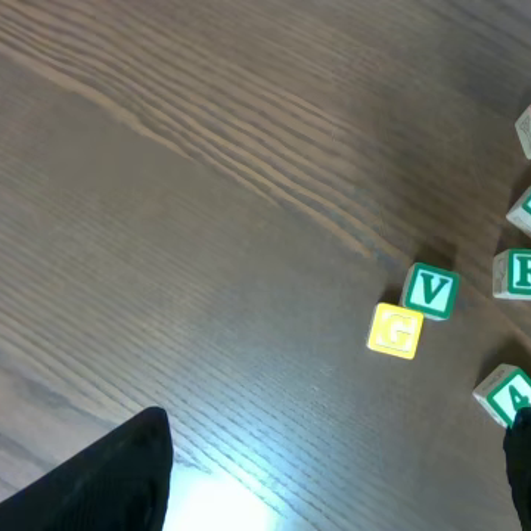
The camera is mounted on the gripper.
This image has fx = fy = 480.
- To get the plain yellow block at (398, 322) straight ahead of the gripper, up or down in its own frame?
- Shift down.
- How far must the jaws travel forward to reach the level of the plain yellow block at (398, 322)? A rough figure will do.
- Something like 0.19 m.
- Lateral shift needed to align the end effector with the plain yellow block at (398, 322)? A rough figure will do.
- 0.04 m to the right, roughly.
